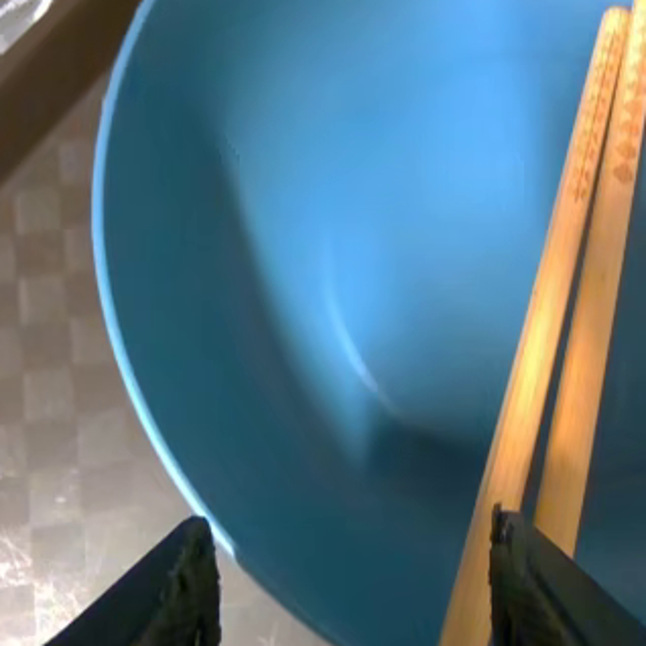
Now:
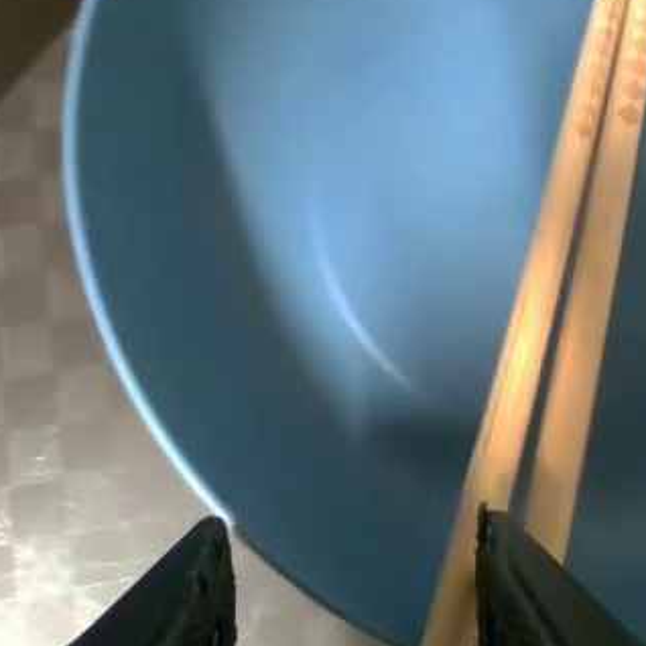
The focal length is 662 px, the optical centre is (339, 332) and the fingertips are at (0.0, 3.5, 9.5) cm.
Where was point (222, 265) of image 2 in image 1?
[235, 312]
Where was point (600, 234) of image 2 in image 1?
[596, 287]
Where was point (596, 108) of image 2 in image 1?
[590, 171]
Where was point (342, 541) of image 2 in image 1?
[349, 582]
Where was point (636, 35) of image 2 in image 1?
[628, 98]
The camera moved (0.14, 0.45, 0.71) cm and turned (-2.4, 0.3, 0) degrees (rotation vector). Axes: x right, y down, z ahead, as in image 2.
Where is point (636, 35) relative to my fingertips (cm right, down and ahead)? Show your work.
Same point in image 1: (628, 98)
Lens distortion: small
Without the rotation = (628, 98) rotated by (2.4, -0.3, 0) degrees = (628, 67)
Shift in y = 67 - 35 = 32 px
Pixels from centre = 67 - 332 = -265 px
Depth = (focal length * move down - pixels from centre * move ahead) / shift = (662 * 0.45 - (-265) * 0.71) / 32 = (297.9 - (-188.15)) / 32 = 486.05 / 32 = 15.2 cm
Right of the camera = (x - centre x) * depth / focal length = (636 - 339) * 15.2 / 662 = 6.8 cm
Down from the camera = (y - centre y) * depth / focal length = (35 - 332) * 15.2 / 662 = -6.8 cm
From the fingertips = (right, down, depth) - fingertips = (6.8, -6.8, 15.2) - (0.0, 3.5, 9.5) = (6.8, -10.3, 5.7) cm
Is that point where the fingertips would close? no
